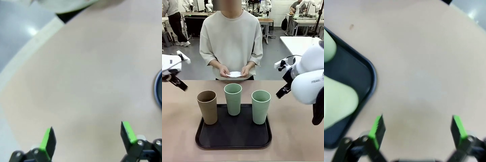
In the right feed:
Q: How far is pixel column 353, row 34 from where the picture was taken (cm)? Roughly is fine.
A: 29 cm
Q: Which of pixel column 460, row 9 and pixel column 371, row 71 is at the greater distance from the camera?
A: Pixel column 460, row 9
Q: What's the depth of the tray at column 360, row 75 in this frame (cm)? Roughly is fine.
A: 27 cm
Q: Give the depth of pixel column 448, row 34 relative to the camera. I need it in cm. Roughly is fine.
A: 30 cm
